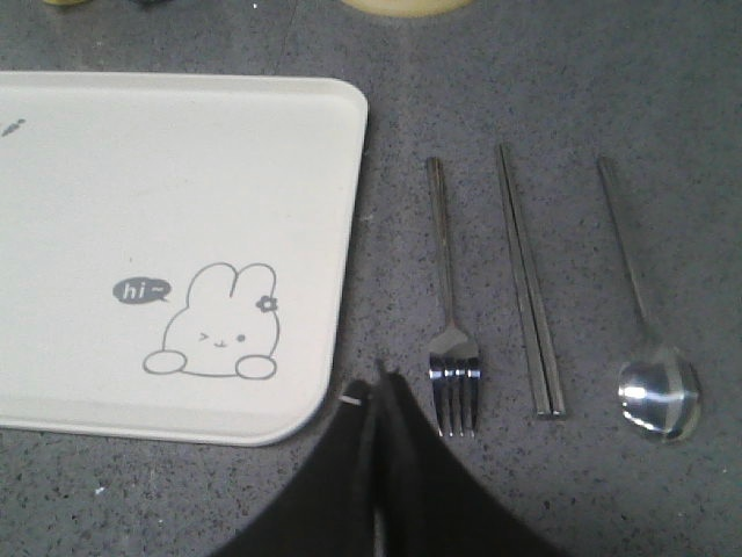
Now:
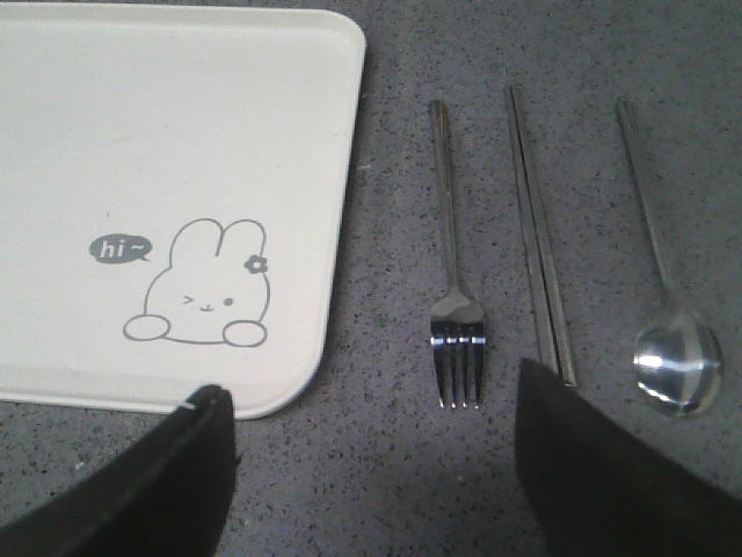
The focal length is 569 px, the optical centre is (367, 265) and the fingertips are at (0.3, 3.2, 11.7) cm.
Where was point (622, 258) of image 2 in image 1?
[605, 297]
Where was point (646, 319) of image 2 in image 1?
[629, 353]
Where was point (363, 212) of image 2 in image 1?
[366, 257]
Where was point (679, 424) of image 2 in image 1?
[663, 450]
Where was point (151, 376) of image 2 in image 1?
[168, 407]
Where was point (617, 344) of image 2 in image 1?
[603, 375]
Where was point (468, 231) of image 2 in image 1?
[463, 273]
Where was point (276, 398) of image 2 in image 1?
[285, 426]
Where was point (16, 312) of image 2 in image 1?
[44, 349]
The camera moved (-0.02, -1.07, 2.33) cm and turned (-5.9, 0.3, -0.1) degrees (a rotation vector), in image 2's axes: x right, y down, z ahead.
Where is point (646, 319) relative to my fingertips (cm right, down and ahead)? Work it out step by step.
In image 1: (629, 353)
Lens distortion: small
Corrected for the turn = (629, 353) rotated by (5.9, -0.3, 0.1) degrees = (623, 294)
Parallax in y = 294 - 319 = -25 px
Pixels from centre = 294 - 265 = 29 px
Depth = (focal length * move down - pixels from centre * move ahead) / parallax = (569 * (-1.07) - 29 * 2.33) / (-25) = (-608.83 - 67.57) / (-25) = -676.4 / (-25) = 27.1 cm
Right of the camera: about 13.1 cm
Down from the camera: about 2.6 cm
Offset = (right, down, depth) - fingertips = (13.1, 2.6, 27.1) - (0.3, 3.2, 11.7) = (12.8, -0.6, 15.4) cm
Would the fingertips close on that exact spot? no
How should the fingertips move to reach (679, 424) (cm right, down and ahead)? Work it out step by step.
In image 1: (663, 450)
Lens distortion: small
Corrected for the turn = (663, 450) rotated by (5.9, -0.3, 0.1) degrees = (651, 387)
Parallax in y = 387 - 424 = -37 px
Pixels from centre = 387 - 265 = 122 px
Depth = (focal length * move down - pixels from centre * move ahead) / parallax = (569 * (-1.07) - 122 * 2.33) / (-37) = (-608.83 - 284.26) / (-37) = -893.09 / (-37) = 24.1 cm
Right of the camera: about 13.1 cm
Down from the camera: about 6.6 cm
Offset = (right, down, depth) - fingertips = (13.1, 6.6, 24.1) - (0.3, 3.2, 11.7) = (12.8, 3.4, 12.4) cm
Would the fingertips close on that exact spot? no
